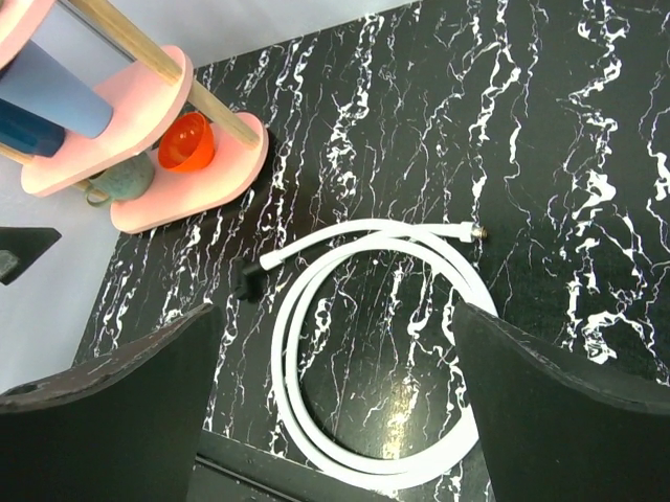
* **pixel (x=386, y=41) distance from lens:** 65.6cm
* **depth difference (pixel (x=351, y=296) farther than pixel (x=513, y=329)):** 41.8cm
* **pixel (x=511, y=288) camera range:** 43.5cm
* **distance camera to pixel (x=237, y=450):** 53.7cm
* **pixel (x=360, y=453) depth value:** 45.4cm
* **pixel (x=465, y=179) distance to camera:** 50.6cm
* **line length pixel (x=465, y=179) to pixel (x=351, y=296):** 20.4cm
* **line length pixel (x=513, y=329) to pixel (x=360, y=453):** 39.9cm
